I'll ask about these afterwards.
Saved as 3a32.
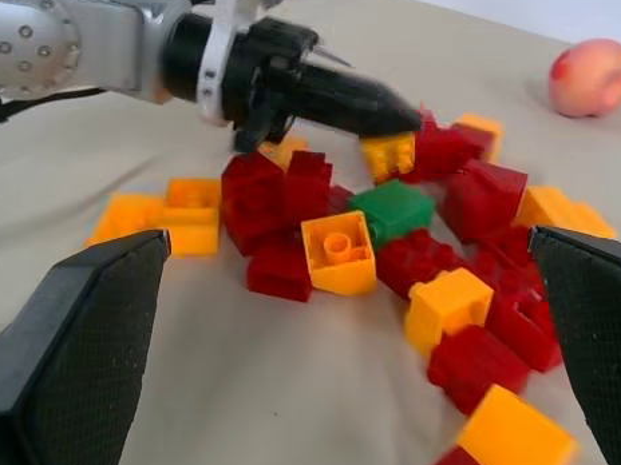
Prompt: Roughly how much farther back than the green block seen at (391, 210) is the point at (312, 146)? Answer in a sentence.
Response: The point at (312, 146) sits 0.123 metres further back.

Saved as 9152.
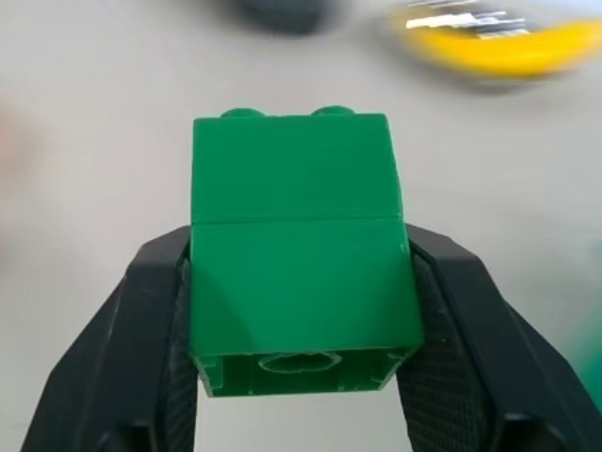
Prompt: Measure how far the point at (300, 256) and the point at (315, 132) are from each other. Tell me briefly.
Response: Roughly 0.023 metres in a straight line.

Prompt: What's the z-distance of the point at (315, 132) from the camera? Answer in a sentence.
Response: The depth is 0.094 metres.

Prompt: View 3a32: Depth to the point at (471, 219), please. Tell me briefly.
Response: Around 0.304 metres.

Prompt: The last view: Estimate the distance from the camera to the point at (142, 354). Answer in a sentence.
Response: The point at (142, 354) sits about 0.063 metres away.

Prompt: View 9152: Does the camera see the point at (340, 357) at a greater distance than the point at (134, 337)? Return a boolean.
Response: True

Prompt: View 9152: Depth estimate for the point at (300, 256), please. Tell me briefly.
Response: 0.084 metres.

